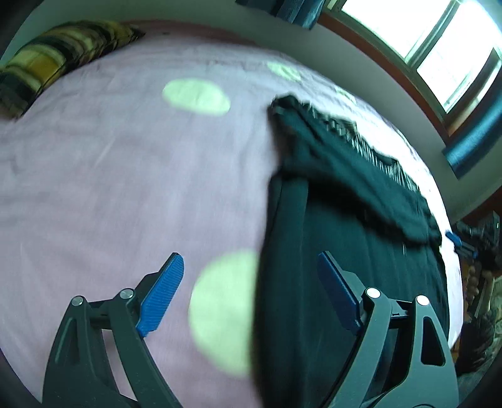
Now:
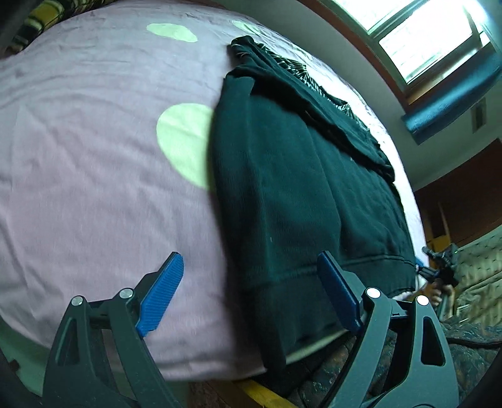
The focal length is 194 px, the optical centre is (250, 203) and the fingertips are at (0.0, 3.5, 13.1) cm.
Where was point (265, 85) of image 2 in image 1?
[322, 188]
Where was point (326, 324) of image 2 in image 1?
out of view
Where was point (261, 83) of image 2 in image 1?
[316, 186]
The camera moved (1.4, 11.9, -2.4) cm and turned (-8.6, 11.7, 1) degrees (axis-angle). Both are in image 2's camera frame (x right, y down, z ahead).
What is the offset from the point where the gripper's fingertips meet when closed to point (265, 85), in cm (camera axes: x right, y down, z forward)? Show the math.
Same point in image 1: (322, 188)
Lens distortion: too large to triangulate
Depth by eye ≈ 23.9 cm
Right of the camera ≈ 2.2 cm
Down from the camera ≈ -16.7 cm
From the fingertips = (right, down, depth) − fingertips = (2.2, -16.7, 23.9) − (0.0, 3.5, 13.1) = (2.2, -20.2, 10.8) cm
If I closed now, would that point be between the fingertips? no
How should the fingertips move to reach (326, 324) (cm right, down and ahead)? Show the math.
Same point in image 1: out of view, so can't triangulate
Depth by eye ≈ 14.9 cm
Right of the camera ≈ 7.3 cm
Down from the camera ≈ 11.7 cm
From the fingertips = (right, down, depth) − fingertips = (7.3, 11.7, 14.9) − (0.0, 3.5, 13.1) = (7.3, 8.2, 1.8) cm
If I closed now, would that point be between the fingertips? no
